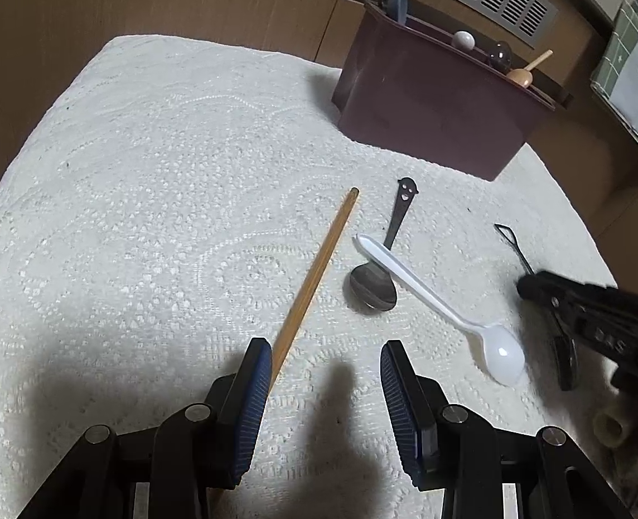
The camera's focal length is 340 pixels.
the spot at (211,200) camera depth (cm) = 18.0
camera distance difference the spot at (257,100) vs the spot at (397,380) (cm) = 16.4
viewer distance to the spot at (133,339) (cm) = 12.2
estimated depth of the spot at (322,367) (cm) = 14.4
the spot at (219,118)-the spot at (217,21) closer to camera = spot at (219,118)
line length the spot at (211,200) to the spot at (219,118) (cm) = 8.5
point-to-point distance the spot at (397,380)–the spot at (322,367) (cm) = 5.4
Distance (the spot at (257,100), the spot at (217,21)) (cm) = 14.5
